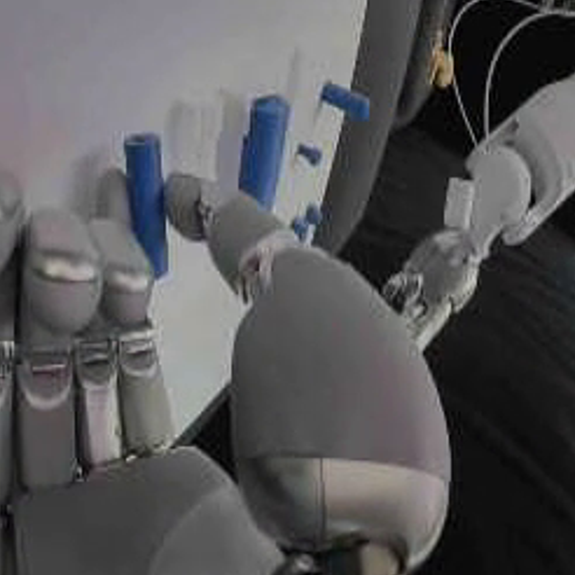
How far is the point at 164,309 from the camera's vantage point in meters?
0.200

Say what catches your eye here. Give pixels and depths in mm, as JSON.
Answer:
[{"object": "blue cylinder", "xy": [146, 197], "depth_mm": 115}]

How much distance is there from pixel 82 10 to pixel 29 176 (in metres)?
0.054

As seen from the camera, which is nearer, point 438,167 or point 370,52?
point 370,52

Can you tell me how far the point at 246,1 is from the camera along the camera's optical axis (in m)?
0.141

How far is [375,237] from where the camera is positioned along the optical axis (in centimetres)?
160.2

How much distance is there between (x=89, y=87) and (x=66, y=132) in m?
0.017

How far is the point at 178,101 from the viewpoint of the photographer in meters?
0.133

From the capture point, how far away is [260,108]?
0.526 ft

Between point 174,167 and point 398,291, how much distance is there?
0.366 metres

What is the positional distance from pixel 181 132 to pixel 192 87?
19 millimetres

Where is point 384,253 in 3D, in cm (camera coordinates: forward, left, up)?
(154.6, -47.7, 12.5)

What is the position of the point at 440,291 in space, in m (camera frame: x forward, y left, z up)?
(0.421, -0.210, -0.005)

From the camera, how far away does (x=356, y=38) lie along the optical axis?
294mm

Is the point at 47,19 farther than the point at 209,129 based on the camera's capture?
No

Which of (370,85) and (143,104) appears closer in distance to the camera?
(143,104)

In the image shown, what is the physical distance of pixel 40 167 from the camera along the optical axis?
86mm

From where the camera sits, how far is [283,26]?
0.179 meters
